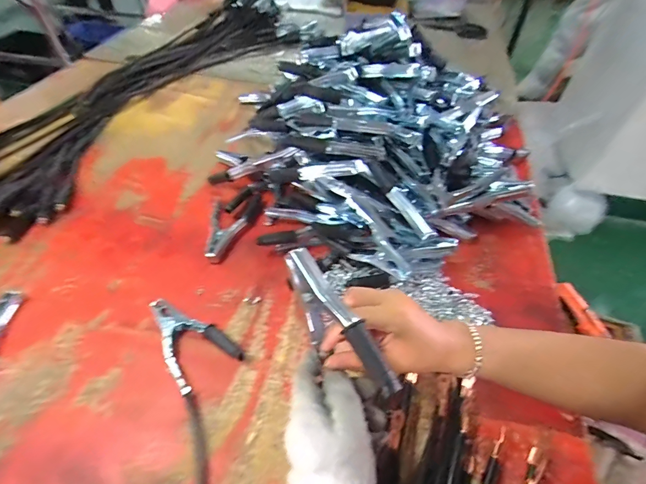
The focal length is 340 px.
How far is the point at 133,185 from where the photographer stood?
2.111ft

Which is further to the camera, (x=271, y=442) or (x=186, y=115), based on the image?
(x=186, y=115)

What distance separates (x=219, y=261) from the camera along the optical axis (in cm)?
53.6

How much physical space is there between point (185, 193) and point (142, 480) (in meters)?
0.45

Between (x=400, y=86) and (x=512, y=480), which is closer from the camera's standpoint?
(x=512, y=480)

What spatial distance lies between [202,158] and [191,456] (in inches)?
21.02

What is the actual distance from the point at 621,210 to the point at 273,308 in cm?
204.8

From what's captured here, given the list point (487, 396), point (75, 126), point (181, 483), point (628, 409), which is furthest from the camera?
point (75, 126)

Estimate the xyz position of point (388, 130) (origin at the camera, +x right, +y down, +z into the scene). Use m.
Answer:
(0.104, -0.177, 0.543)

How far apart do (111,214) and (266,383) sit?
41.2 centimetres

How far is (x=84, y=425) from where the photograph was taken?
0.39 meters

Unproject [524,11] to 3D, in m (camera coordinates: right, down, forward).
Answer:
(1.059, -1.213, 1.802)

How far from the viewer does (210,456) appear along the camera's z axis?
0.36m

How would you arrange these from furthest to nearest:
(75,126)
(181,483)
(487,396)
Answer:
(75,126) > (487,396) > (181,483)

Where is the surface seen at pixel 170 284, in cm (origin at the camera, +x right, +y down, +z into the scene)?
(-22.6, 6.3, 50.8)

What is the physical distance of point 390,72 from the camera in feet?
1.81

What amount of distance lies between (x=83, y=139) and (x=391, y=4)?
117.8cm

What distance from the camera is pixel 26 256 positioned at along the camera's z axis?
53.5 cm

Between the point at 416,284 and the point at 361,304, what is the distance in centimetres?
21.2

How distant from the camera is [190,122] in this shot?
2.639 feet

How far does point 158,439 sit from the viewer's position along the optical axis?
0.38 metres

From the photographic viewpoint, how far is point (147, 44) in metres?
1.13

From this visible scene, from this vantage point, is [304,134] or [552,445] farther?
[304,134]
